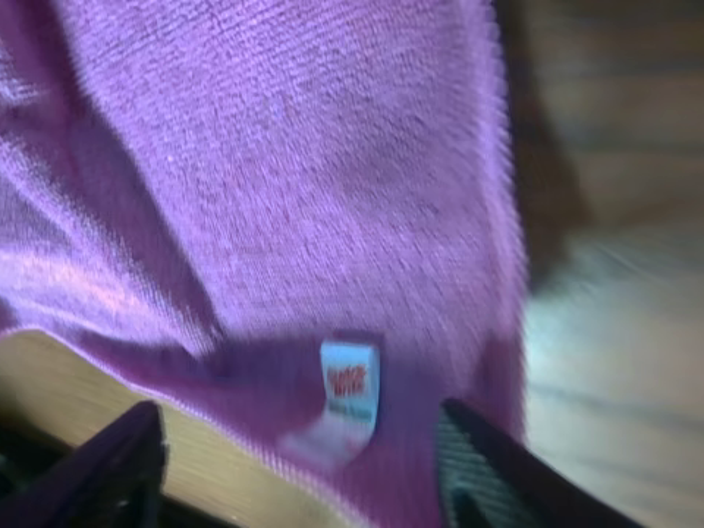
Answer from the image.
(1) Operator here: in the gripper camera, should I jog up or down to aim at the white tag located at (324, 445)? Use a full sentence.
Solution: To be aimed dead at the white tag, I should move in my camera view down.
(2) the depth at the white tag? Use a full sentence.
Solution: The z-distance from the camera to the white tag is 0.136 m.
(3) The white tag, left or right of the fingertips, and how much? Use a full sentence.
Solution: The arm's lateral step to align the jaws with the white tag is 0.009 m to the right.
